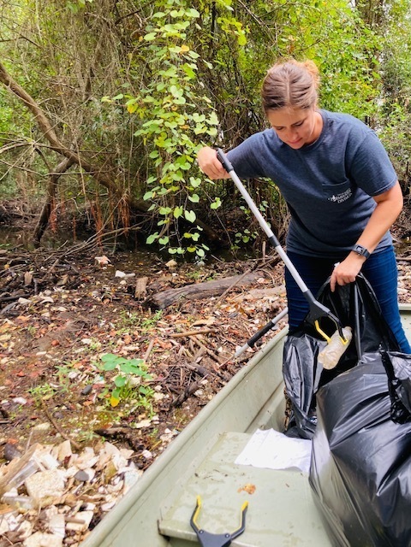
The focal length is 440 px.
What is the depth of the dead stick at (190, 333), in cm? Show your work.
Opposite edges: (168, 336), (216, 329)
True size ~ 39.2 cm
Apparent size = sqrt((216 - 168)**2 + (336 - 329)**2) = 49 px
Depth = focal length * true size / apparent size = 440 * 39.2 / 49 = 352.0 cm
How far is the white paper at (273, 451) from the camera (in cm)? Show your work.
Opposite edges: (235, 458), (309, 468)
True size ~ 30.1 cm
Apparent size = sqrt((309 - 235)**2 + (468 - 458)**2) = 75 px
Depth = focal length * true size / apparent size = 440 * 30.1 / 75 = 176.6 cm
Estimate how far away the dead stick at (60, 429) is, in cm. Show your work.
Opposite edges: (40, 406), (79, 451)
True size ~ 34.1 cm
Apparent size = sqrt((79 - 40)**2 + (451 - 406)**2) = 60 px
Depth = focal length * true size / apparent size = 440 * 34.1 / 60 = 250.1 cm
